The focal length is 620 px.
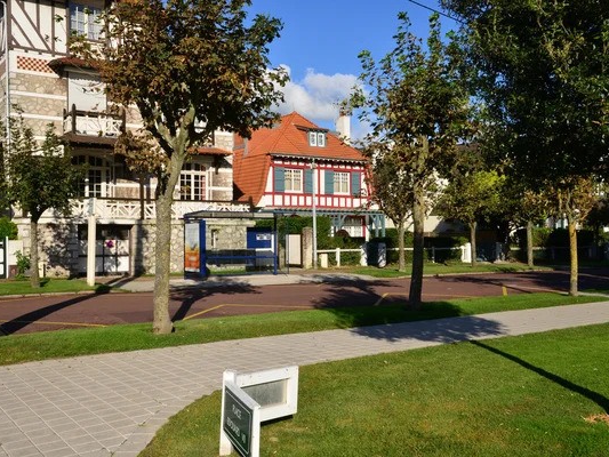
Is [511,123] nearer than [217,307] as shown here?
Yes

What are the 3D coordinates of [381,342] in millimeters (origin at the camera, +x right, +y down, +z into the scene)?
(1442, 2143, 11665)

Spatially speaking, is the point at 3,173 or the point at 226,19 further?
the point at 3,173

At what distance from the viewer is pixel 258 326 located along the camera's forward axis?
12940 mm

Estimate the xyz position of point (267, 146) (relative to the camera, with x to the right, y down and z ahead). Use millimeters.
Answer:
(-2318, -5177, 39093)

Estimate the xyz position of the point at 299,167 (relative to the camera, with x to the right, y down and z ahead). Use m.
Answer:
(-0.29, -3.90, 39.34)

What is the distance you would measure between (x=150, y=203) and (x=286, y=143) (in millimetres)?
12147

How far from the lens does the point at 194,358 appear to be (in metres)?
10.1

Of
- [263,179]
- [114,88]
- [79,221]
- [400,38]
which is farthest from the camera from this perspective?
[263,179]

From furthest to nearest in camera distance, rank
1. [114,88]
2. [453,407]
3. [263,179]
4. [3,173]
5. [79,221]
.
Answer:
[263,179] → [79,221] → [3,173] → [114,88] → [453,407]

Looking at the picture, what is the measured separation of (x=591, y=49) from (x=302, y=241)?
92.3 ft

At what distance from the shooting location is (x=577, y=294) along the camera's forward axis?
67.2 ft

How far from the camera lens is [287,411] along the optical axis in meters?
6.48

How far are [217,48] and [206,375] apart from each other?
256 inches

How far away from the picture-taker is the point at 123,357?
1010cm

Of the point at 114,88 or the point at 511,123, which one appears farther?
the point at 114,88

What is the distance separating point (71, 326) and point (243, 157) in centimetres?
2831

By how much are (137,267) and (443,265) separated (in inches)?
748

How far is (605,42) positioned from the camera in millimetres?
6397

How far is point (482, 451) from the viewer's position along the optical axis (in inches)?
221

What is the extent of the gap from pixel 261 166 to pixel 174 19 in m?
26.2

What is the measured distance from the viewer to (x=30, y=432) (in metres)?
6.30

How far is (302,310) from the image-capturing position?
16.2 m
